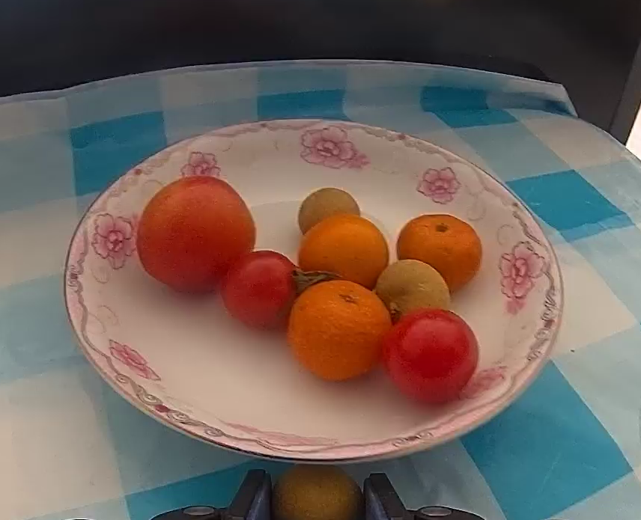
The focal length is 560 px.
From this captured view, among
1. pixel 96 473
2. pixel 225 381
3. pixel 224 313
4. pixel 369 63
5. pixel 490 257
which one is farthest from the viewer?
pixel 369 63

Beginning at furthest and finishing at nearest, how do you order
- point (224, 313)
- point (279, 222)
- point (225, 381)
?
point (279, 222) > point (224, 313) > point (225, 381)

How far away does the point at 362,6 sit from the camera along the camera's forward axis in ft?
1.031

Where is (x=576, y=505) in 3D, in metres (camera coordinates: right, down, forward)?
(0.086, 0.079, 0.159)

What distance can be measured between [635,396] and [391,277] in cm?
11.1

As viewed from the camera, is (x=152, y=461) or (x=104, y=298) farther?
(x=104, y=298)

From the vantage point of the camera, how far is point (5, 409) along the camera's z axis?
0.566ft

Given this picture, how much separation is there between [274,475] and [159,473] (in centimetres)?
3.7

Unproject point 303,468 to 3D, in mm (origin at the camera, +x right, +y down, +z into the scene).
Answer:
(-5, 55, 142)

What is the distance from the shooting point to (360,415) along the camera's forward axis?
0.573ft

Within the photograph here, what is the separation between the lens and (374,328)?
17.5 centimetres

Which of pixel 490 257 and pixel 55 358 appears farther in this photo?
pixel 490 257

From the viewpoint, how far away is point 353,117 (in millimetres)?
336

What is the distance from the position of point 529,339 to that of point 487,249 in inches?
2.40

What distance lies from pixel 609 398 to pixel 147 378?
170 mm

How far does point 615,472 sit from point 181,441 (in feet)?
0.500

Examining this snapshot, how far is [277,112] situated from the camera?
33.3cm

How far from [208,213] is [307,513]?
0.108 metres

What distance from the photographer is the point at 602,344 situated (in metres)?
0.214

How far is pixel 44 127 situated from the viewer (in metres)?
0.285

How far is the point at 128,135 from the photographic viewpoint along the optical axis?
304 mm

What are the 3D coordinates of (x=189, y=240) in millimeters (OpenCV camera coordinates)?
(-46, -8, 192)

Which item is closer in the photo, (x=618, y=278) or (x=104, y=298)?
(x=104, y=298)
